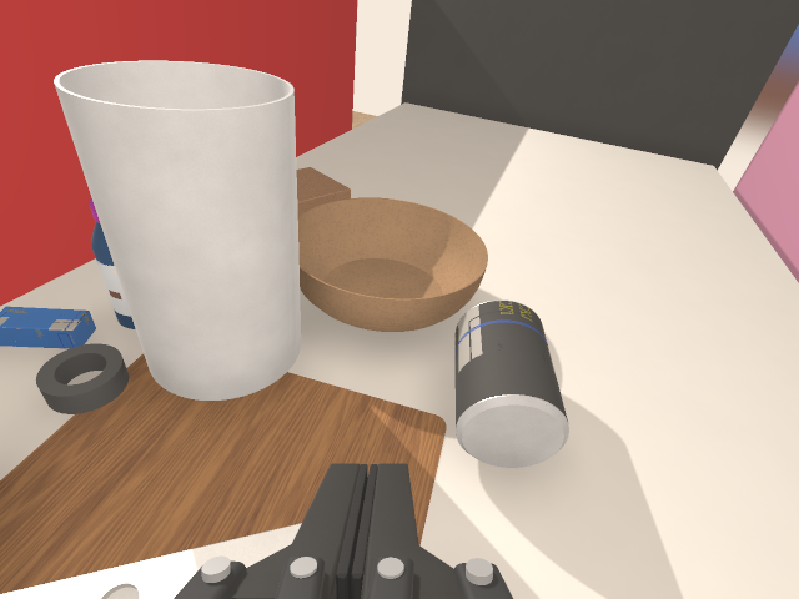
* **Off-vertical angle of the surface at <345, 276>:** 90 deg
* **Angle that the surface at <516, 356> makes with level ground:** 4 deg
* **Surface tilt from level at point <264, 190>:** 90 deg
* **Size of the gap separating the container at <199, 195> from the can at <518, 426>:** 13.1cm
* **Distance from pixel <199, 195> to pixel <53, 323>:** 21.6cm
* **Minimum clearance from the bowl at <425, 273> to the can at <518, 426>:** 1.4cm
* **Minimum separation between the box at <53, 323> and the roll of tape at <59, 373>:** 1.9cm
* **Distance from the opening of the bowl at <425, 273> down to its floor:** 6.1cm
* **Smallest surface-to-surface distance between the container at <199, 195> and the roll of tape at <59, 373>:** 1.4cm
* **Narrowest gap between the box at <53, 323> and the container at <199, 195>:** 5.2cm
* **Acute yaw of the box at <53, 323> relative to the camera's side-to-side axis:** 3 deg
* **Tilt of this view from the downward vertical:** 54 deg
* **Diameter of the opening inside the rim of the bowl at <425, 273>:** 19.3cm
